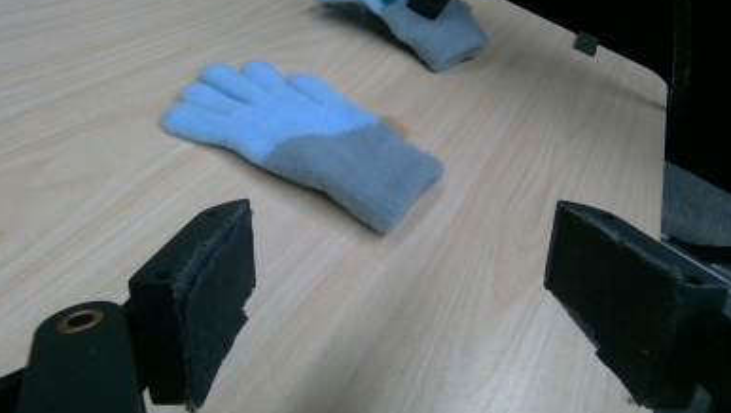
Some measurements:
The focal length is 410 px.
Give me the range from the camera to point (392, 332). 0.156 m from the camera.
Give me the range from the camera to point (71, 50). 0.214 m from the camera.
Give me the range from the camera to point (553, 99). 0.306 m from the camera.
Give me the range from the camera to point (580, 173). 0.253 m from the camera.
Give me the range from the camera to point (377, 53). 0.287 m from the camera.
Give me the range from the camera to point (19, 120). 0.178 m from the camera.
